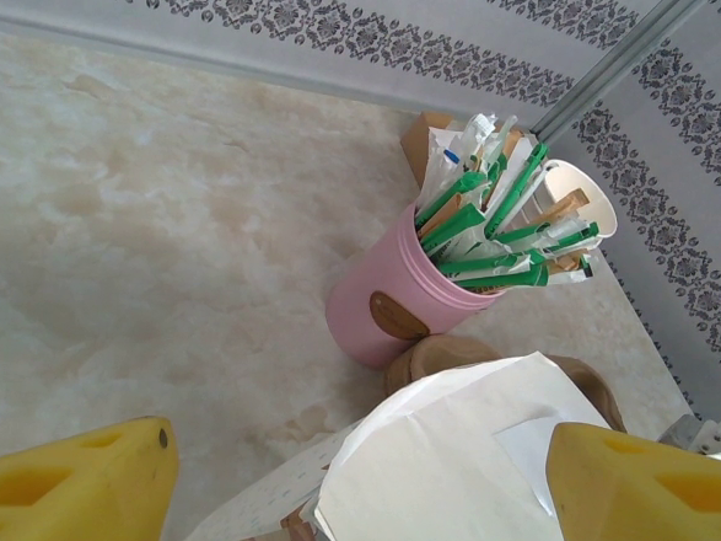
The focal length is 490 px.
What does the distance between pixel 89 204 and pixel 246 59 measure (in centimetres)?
31.0

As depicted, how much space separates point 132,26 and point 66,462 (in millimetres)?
599

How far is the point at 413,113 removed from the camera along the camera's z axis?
2.433ft

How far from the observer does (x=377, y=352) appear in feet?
1.451

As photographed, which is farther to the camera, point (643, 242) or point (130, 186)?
point (643, 242)

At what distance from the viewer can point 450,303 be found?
368 mm

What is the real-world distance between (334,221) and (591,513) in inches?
19.00

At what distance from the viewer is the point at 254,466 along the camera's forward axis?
1.224 ft

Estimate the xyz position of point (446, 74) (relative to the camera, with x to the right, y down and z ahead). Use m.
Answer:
(0.136, -0.309, 0.758)

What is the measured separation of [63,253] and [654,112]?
0.868 m

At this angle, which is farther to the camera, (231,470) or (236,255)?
(236,255)

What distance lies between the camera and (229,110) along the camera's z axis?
55.6cm

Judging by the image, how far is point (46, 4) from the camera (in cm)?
49.2

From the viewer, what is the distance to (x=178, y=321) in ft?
1.323

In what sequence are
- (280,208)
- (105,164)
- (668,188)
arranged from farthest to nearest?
(668,188)
(280,208)
(105,164)

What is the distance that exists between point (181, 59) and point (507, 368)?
0.559 meters

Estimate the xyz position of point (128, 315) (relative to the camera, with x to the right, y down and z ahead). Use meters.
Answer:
(-0.186, 0.036, 0.386)

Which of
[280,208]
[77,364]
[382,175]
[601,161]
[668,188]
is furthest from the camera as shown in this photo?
[601,161]

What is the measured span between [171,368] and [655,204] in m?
0.784

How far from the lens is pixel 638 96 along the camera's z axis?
81.3 centimetres

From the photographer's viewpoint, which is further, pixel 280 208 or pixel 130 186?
pixel 280 208

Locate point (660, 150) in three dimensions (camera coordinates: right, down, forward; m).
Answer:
(0.492, -0.197, 0.786)

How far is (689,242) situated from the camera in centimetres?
75.4
